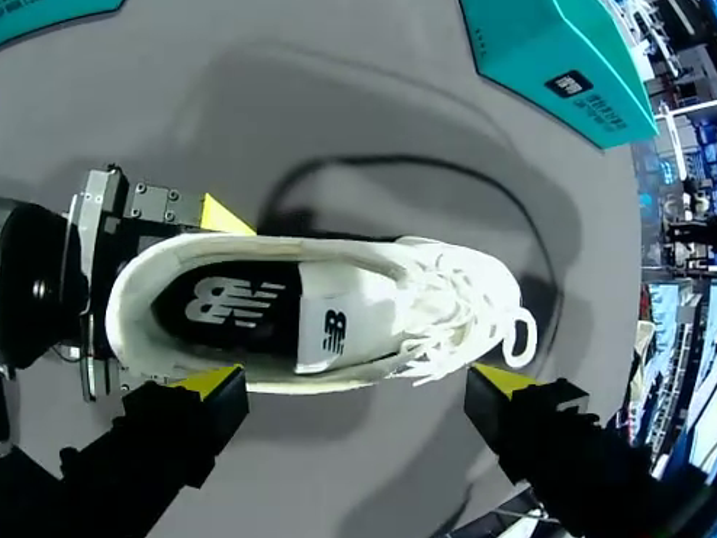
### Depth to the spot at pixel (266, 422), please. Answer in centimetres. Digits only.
21.6

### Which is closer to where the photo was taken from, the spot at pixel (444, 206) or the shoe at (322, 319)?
shoe at (322, 319)

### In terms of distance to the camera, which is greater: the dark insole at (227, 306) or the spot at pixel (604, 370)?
spot at pixel (604, 370)

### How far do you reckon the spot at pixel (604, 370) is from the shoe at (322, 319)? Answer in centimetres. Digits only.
61.6

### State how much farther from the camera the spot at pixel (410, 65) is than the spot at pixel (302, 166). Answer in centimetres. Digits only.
3.6

